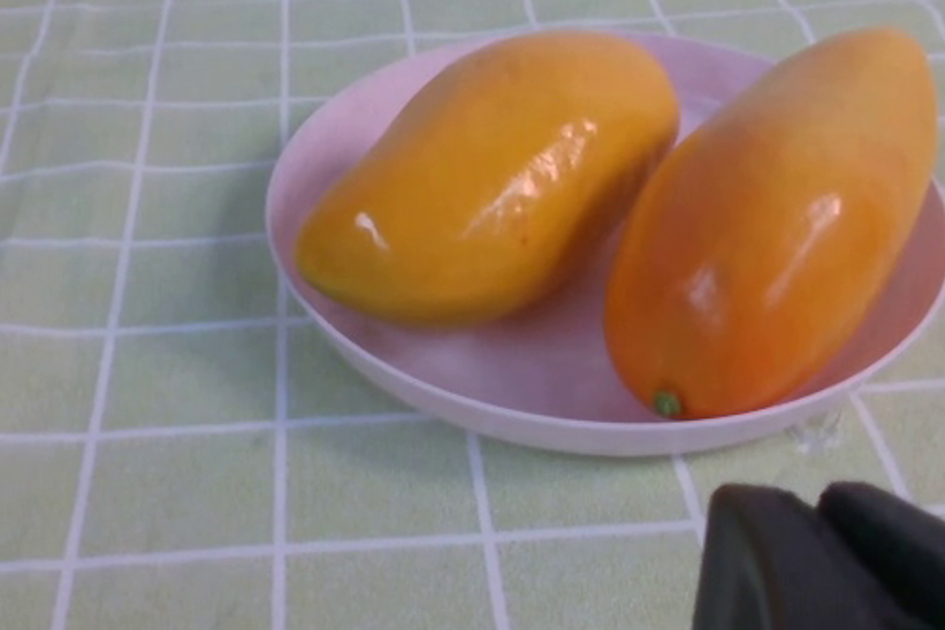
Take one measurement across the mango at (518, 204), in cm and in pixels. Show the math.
True size ≈ 6.3 cm
Edges: (408, 102), (584, 265)
Size in pixels = √((584 − 408)² + (265 − 102)²) = 240 px
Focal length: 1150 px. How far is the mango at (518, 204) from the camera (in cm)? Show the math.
Depth = focal length × true size ÷ size in pixels = 1150 × 6.3 ÷ 240 = 30.2 cm
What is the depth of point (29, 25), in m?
0.449
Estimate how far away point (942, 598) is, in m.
0.089
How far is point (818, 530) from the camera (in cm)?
10.3
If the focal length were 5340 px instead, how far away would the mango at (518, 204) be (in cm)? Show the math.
Depth = focal length × true size ÷ size in pixels = 5340 × 6.3 ÷ 240 = 140.2 cm
